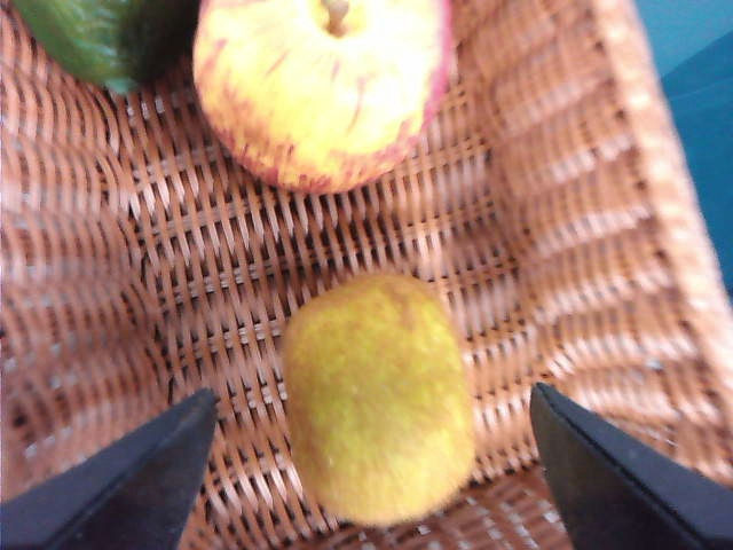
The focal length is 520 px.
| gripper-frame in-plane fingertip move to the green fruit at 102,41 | 3 inches to the left; 3 inches up |
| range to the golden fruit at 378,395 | 6 inches |
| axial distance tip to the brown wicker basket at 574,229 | 2 inches |
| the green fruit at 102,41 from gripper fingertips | 5 inches |
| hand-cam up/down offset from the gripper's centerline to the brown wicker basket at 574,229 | 1 inch up |
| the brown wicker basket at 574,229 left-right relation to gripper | right |
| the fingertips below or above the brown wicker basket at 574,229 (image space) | below |
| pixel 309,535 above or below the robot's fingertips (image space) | below |
